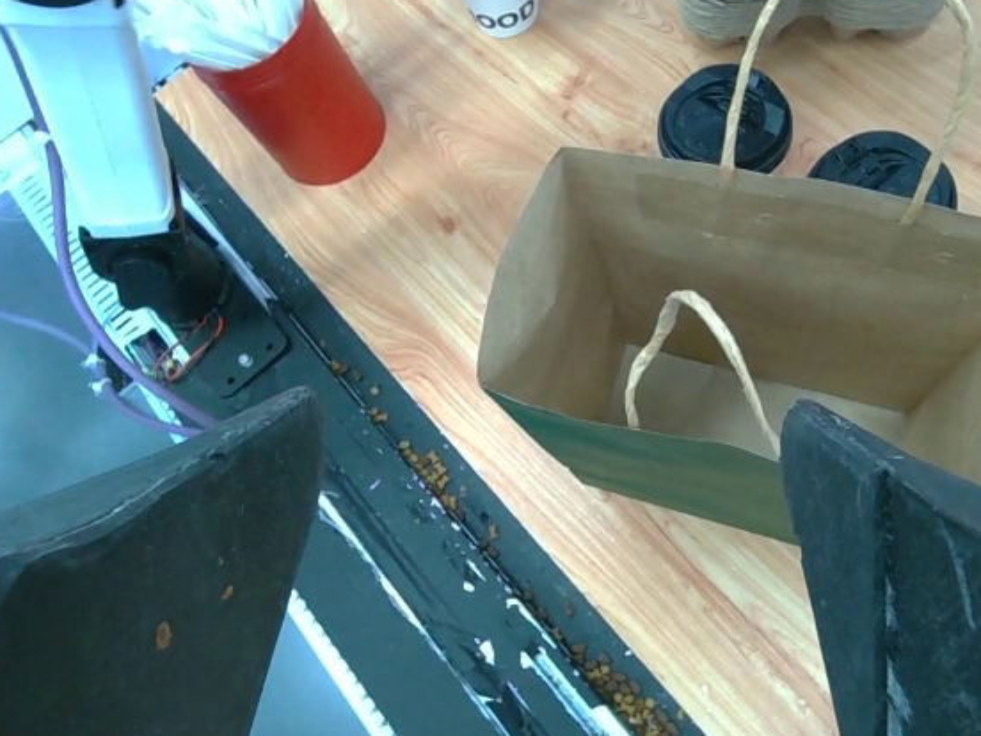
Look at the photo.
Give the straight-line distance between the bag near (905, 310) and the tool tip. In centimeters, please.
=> roughly 28.2 centimeters
